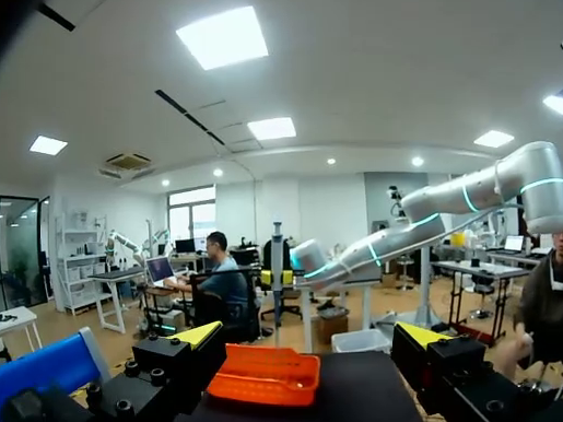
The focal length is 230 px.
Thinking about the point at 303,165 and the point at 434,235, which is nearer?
the point at 434,235

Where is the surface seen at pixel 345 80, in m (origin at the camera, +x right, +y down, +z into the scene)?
(0.608, -1.363, 2.046)

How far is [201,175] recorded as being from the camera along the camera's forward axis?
4.92 meters

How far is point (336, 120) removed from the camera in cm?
299.5

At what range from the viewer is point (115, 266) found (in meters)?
2.86

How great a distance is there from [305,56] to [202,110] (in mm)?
1382

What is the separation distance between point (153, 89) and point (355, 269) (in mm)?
2397

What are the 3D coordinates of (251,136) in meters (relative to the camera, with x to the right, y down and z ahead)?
(-0.465, -1.151, 3.421)

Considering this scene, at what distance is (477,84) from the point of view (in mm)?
1523

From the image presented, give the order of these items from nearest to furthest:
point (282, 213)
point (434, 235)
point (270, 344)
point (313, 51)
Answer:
1. point (434, 235)
2. point (313, 51)
3. point (270, 344)
4. point (282, 213)

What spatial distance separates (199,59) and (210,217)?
4.55 meters

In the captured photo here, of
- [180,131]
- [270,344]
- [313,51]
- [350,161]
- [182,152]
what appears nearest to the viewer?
[313,51]

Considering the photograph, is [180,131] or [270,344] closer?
[270,344]

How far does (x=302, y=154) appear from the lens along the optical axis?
4.16 metres

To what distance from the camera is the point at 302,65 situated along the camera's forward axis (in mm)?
1829

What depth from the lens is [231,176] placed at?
5275mm

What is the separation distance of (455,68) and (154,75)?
2.77 metres

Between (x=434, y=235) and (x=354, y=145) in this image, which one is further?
(x=354, y=145)

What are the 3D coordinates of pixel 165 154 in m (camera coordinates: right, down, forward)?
(-2.025, -1.024, 3.619)

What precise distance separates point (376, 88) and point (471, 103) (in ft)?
4.19

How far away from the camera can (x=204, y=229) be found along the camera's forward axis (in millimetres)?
5717

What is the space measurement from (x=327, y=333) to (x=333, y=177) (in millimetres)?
3940

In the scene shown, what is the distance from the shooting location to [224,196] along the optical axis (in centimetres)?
574.7
